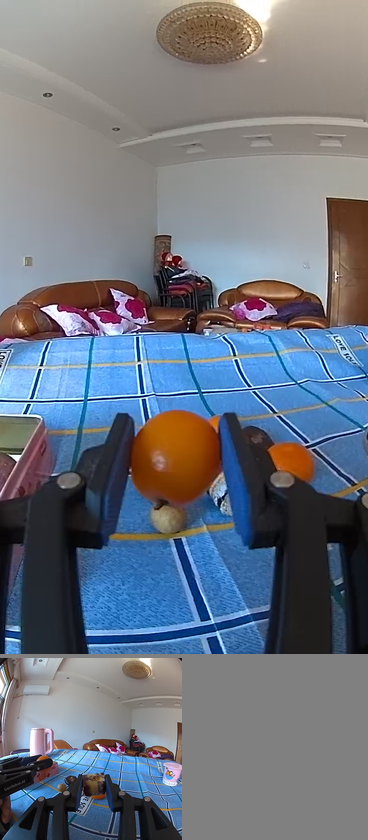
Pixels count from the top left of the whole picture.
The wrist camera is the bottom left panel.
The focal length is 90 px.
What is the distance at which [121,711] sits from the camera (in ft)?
12.265

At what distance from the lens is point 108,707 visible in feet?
10.825

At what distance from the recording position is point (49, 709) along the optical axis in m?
2.106

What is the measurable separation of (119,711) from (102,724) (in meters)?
1.305

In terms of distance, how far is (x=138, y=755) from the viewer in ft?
10.077

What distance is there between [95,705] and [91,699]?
0.277 m

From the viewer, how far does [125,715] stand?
395.0 cm

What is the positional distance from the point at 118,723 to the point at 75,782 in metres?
3.998

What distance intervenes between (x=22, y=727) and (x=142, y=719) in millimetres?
5075

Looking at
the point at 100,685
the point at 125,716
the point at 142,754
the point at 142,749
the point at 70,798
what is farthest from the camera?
the point at 125,716

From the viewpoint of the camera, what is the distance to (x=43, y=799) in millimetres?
62

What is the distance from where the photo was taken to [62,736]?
2.461 meters

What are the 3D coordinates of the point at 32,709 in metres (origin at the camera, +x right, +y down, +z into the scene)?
(-1.632, -1.146, 1.819)

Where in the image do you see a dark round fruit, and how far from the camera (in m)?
(70,780), 0.260 m

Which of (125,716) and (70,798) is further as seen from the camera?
(125,716)

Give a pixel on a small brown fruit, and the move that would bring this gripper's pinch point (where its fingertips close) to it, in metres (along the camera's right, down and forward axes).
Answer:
[62, 787], offset (-0.087, 0.063, 0.091)

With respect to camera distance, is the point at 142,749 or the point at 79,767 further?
the point at 142,749

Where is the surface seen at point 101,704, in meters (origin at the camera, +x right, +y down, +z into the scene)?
(0.388, -1.776, 3.063)

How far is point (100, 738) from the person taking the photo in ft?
10.602
